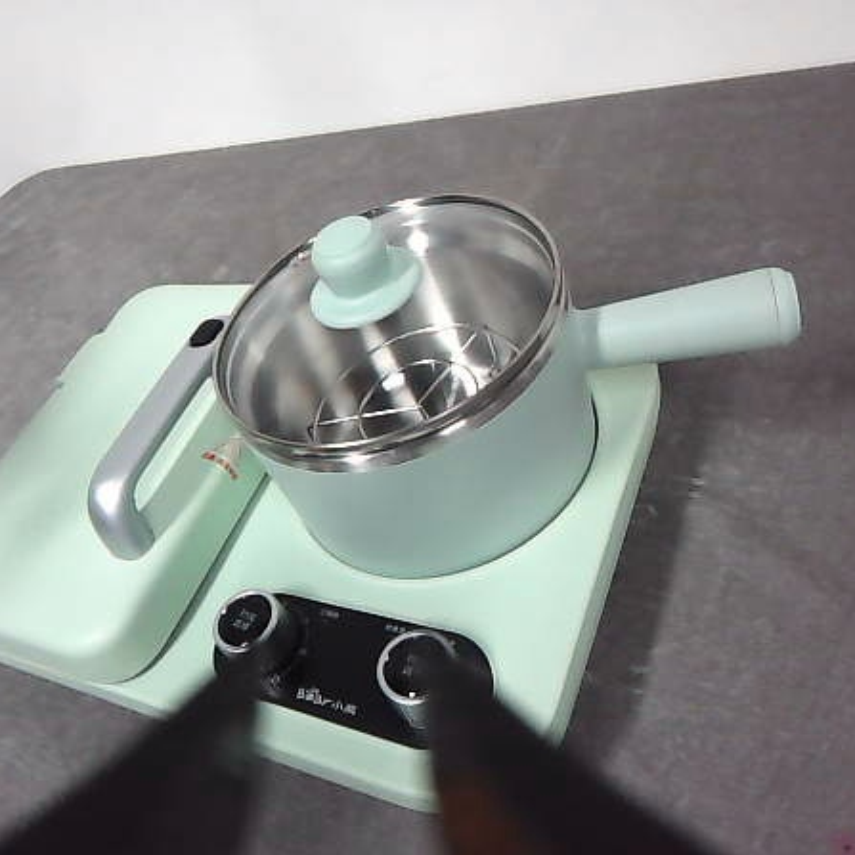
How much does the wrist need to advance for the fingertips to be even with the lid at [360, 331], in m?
Around 0.264 meters

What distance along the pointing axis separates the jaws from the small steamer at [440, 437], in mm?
Around 198 millimeters

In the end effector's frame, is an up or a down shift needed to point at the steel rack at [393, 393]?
Down

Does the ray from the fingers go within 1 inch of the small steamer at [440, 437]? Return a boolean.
False

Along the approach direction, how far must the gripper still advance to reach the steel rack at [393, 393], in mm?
Around 247 millimeters

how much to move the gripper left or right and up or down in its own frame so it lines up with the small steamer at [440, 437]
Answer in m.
0.038 meters to the right, then 0.037 meters down

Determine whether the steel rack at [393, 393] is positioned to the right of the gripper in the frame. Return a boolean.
True

